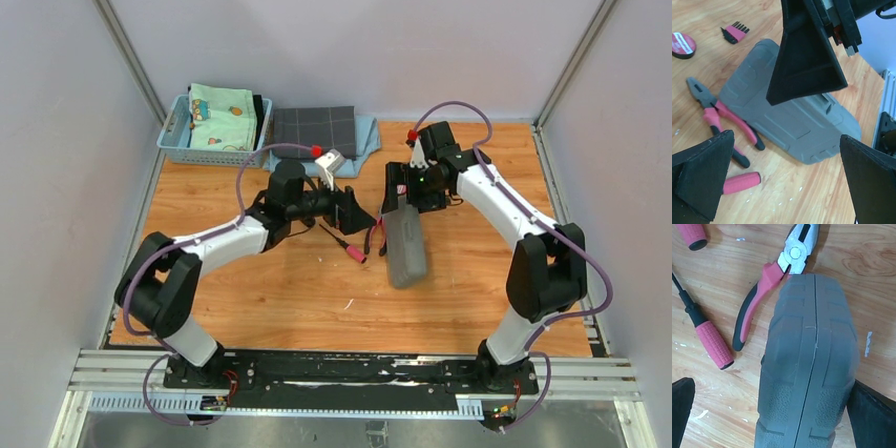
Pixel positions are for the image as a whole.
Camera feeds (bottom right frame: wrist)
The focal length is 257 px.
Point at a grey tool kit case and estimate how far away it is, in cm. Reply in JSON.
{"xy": [806, 360], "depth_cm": 11.6}
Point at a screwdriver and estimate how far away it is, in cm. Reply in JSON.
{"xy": [696, 320], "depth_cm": 27.9}
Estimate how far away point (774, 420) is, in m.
0.13
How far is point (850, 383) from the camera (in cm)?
12.3
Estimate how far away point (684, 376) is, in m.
0.34
